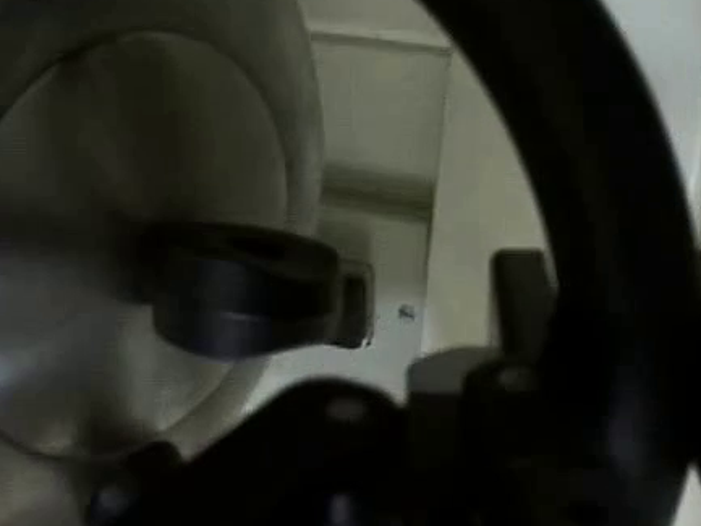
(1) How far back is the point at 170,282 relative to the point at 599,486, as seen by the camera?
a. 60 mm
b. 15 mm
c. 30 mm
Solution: a. 60 mm
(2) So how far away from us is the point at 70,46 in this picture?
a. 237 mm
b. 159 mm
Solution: b. 159 mm
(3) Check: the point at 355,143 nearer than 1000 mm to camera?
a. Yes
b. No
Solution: a. Yes
